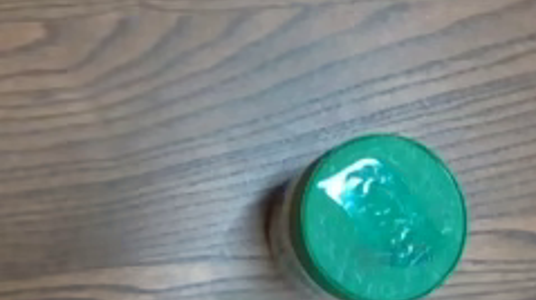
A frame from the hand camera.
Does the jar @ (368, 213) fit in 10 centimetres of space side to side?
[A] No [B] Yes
B
